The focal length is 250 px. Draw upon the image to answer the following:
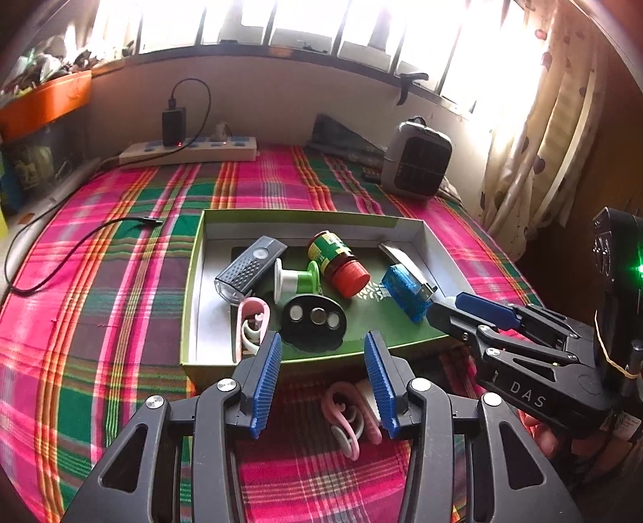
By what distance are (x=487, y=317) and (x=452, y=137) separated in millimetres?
585

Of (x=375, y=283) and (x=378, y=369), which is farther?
(x=375, y=283)

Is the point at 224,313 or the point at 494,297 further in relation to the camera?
the point at 494,297

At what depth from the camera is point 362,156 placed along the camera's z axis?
1.543 ft

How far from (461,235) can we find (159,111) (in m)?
0.619

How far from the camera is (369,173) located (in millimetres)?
453

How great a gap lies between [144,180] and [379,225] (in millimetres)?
342

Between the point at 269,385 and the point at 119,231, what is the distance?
248mm

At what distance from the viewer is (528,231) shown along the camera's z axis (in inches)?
19.72

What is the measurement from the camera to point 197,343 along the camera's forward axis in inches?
5.88

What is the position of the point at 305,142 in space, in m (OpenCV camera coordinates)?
(-0.033, -0.282, 0.482)

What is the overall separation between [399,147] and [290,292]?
31.0cm

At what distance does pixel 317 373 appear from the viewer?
142 millimetres

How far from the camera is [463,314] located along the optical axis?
5.54 inches

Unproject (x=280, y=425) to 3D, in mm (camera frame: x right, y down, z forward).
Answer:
(-24, 92, 128)

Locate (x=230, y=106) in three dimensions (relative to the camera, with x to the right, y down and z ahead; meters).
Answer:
(-0.178, -0.328, 0.382)

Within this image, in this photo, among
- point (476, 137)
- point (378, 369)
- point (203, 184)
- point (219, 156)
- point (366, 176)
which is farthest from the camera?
point (476, 137)

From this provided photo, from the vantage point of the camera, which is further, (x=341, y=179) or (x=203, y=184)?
(x=341, y=179)

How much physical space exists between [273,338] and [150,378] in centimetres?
9.9

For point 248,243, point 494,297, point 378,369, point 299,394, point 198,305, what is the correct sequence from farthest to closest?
point 494,297, point 248,243, point 198,305, point 299,394, point 378,369

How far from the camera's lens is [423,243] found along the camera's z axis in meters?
0.272

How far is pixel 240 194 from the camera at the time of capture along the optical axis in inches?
11.53

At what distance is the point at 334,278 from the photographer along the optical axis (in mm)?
200
